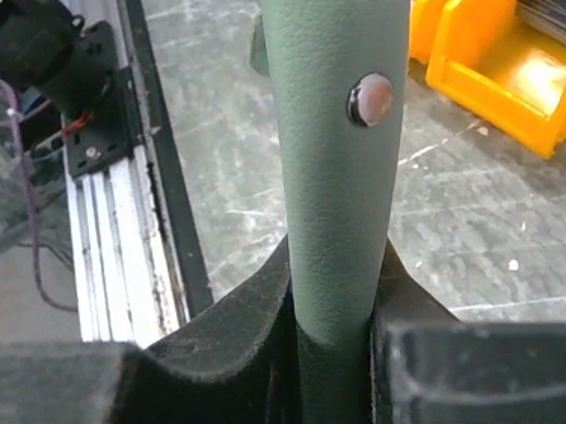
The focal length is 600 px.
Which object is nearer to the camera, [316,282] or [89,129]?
[316,282]

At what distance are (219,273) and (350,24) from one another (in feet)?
1.482

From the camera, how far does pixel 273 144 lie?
0.536 m

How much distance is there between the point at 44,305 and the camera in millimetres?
622

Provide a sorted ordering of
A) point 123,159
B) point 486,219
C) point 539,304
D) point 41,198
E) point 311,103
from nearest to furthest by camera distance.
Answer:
1. point 311,103
2. point 539,304
3. point 486,219
4. point 123,159
5. point 41,198

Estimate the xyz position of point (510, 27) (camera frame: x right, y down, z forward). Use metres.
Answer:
(0.191, -0.154, 0.468)

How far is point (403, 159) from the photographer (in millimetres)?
471

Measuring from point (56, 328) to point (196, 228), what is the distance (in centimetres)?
17.8

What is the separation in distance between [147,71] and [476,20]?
0.363 meters

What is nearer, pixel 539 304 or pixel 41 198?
pixel 539 304

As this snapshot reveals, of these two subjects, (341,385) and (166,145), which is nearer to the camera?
(341,385)

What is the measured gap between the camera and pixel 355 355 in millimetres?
91

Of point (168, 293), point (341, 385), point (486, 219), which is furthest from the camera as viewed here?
point (168, 293)

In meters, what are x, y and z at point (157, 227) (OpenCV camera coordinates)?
(-0.110, 0.013, 0.554)

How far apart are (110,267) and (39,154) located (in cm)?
18.7

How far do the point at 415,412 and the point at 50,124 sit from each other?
0.700 meters

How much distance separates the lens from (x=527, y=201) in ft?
1.357

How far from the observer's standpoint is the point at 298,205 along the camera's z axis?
0.079 m

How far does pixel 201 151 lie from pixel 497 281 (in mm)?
299

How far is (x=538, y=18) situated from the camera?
441 mm

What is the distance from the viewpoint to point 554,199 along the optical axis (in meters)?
0.405

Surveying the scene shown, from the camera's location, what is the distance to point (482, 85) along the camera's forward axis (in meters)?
0.413

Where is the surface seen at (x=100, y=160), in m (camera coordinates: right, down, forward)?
(-0.176, -0.051, 0.606)
